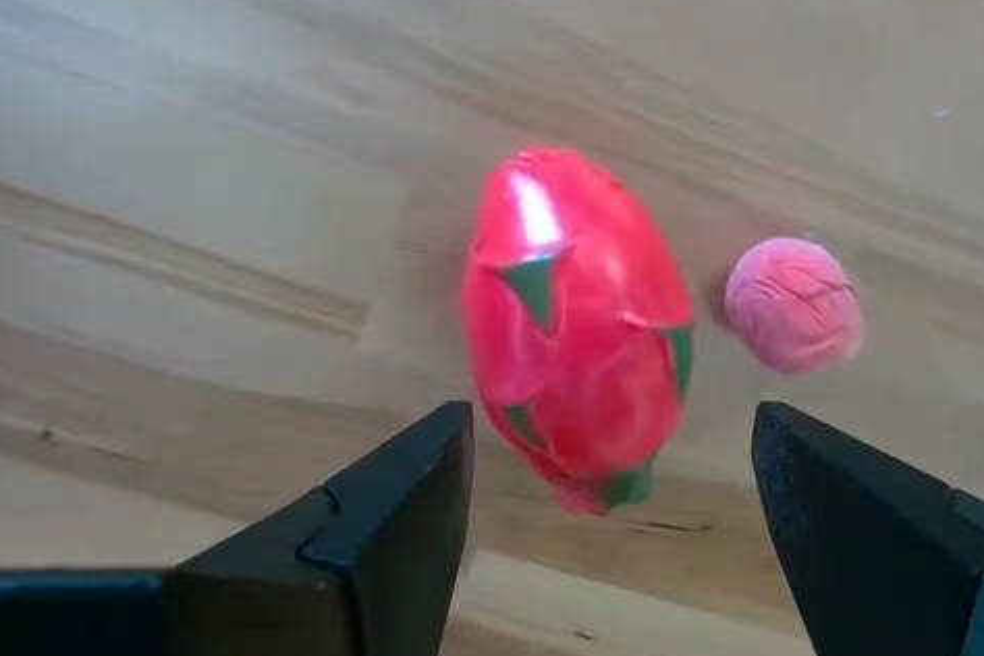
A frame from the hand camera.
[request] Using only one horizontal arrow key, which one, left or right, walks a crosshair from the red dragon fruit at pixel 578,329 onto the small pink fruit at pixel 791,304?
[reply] Right.
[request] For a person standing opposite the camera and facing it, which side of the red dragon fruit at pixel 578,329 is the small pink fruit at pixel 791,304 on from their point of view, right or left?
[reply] Left.
